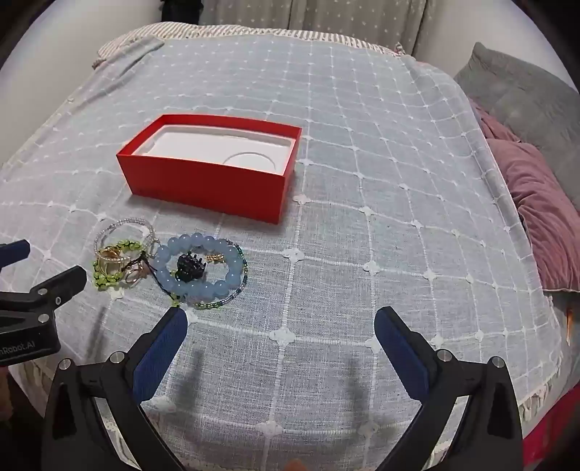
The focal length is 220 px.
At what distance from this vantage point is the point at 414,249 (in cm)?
22.0

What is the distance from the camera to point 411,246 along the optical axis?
223 mm

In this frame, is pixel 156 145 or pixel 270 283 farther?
pixel 156 145

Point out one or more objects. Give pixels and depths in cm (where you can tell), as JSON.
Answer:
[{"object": "blue bracelet", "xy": [232, 275]}, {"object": "grey checked cloth", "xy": [363, 180], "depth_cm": 27.8}, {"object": "pink pillow", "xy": [540, 202]}, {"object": "grey cushion", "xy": [522, 94]}]

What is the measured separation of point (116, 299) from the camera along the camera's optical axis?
0.492ft

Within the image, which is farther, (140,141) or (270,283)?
(140,141)

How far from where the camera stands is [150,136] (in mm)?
214

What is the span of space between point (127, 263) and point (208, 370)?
4.67 inches

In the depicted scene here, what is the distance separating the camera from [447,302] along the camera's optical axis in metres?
0.186

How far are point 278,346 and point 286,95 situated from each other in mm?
499

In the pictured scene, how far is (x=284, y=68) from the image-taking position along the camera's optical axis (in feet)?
1.741

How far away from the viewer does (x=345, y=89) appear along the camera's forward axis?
0.513 metres

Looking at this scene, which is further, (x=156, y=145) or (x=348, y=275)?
(x=156, y=145)

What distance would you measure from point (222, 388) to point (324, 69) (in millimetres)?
794

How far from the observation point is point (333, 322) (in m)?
0.167

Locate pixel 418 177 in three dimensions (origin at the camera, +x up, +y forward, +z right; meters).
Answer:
(0.112, 0.310, 0.226)

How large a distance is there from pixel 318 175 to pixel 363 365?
220 millimetres

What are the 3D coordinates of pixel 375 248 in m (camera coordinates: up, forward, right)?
(-0.004, 0.215, 0.094)
